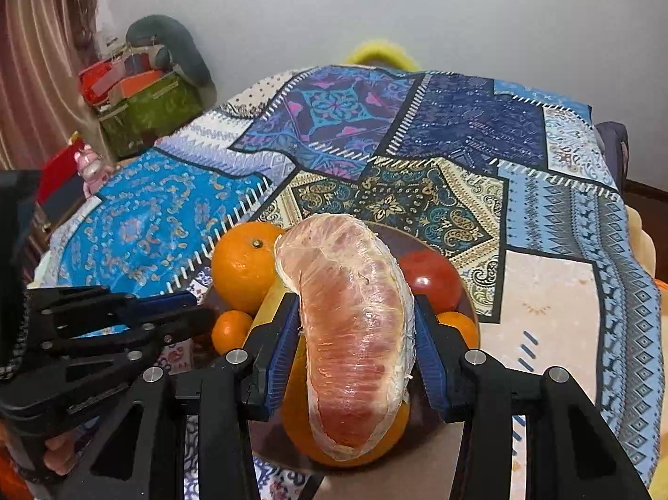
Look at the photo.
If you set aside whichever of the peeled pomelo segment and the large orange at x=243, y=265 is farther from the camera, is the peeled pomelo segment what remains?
yes
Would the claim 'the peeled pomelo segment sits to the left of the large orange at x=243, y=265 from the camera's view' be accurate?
no
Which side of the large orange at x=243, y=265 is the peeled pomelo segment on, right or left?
right
